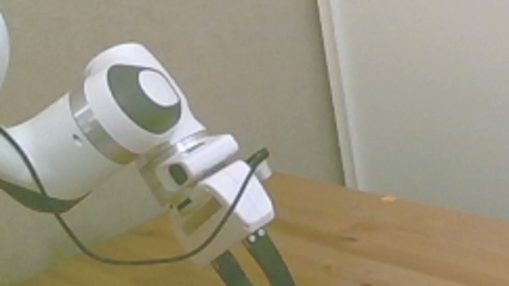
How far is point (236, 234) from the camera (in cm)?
86.9
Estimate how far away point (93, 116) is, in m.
0.804
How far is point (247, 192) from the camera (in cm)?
84.9
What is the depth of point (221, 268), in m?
0.956
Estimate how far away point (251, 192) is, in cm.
85.1
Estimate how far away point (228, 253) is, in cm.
95.9
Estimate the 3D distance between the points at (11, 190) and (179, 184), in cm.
16.2
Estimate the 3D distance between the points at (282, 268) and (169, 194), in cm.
14.5
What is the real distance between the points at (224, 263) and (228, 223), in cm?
10.2
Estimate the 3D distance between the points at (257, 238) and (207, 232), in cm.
8.2
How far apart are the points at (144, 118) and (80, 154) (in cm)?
7.0
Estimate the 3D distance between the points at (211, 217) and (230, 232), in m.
0.034
